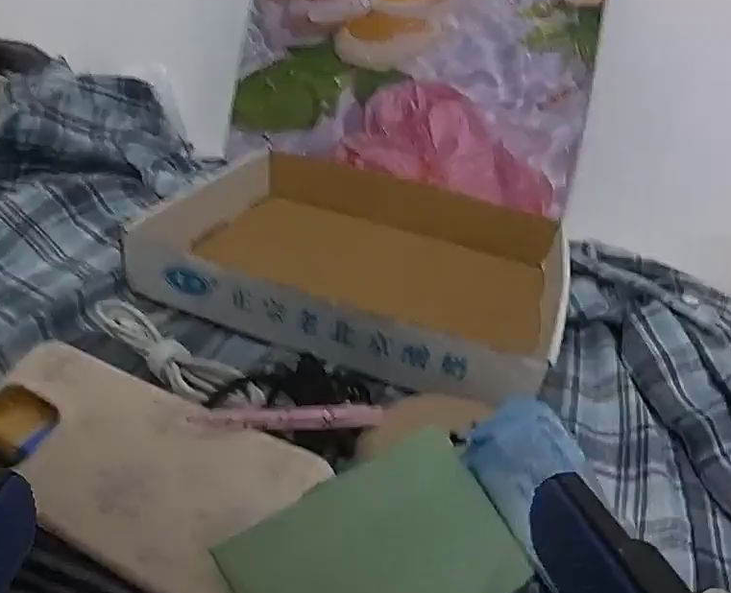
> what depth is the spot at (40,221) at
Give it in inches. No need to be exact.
14 in
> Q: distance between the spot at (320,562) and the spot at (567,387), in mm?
196 mm
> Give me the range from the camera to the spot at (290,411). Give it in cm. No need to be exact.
22 cm
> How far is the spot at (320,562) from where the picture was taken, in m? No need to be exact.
0.17 m
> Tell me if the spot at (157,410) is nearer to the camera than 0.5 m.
Yes
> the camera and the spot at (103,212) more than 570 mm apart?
No
